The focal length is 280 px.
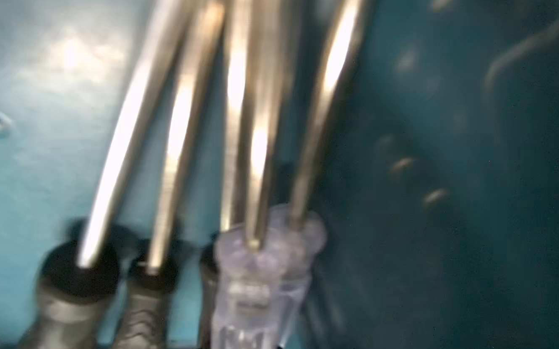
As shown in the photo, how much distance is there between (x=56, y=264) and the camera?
70mm

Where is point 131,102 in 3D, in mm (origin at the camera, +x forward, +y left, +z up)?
(59, 33, 15)

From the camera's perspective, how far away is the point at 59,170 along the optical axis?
67 millimetres

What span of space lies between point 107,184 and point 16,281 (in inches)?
2.40

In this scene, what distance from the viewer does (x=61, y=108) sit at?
0.194ft

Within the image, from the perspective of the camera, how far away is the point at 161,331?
9.4 centimetres

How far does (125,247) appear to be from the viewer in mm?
85

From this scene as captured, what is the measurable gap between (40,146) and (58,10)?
0.101 feet

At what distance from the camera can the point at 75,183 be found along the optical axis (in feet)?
0.230

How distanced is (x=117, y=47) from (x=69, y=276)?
0.195ft

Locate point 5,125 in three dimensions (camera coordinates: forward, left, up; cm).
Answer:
(5.9, 6.5, 1.1)

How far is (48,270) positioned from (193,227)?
0.137 feet

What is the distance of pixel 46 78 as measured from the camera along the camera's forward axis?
0.056 metres

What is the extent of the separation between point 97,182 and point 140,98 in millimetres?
28

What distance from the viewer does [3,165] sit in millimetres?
64

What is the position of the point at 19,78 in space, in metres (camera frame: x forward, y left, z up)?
(0.055, 0.056, 0.019)

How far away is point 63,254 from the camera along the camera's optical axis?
7.3 centimetres
